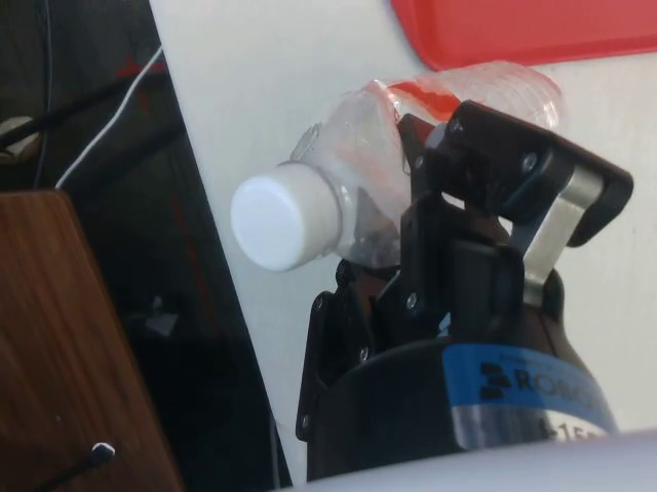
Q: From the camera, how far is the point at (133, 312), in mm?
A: 1860 mm
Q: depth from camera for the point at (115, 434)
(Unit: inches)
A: 36 in
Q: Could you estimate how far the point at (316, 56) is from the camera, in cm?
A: 52 cm
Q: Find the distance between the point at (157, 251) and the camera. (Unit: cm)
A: 174 cm
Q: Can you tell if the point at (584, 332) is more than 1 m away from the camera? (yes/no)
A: no
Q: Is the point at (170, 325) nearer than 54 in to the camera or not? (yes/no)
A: no
